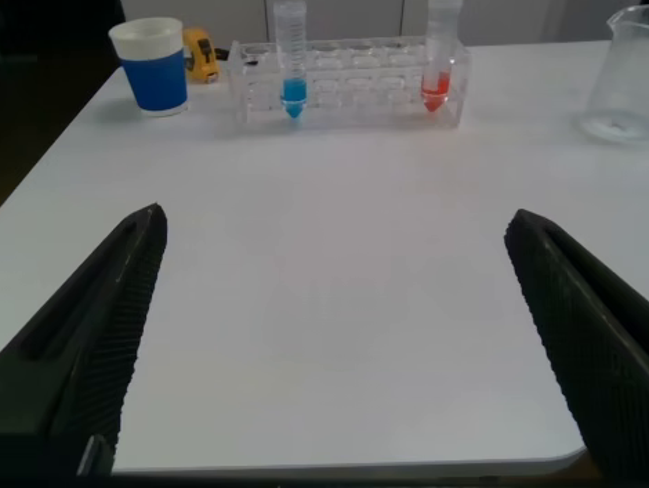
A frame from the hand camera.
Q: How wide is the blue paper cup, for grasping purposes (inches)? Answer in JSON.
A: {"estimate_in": 2.4}
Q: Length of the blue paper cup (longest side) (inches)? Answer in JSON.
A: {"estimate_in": 4.2}
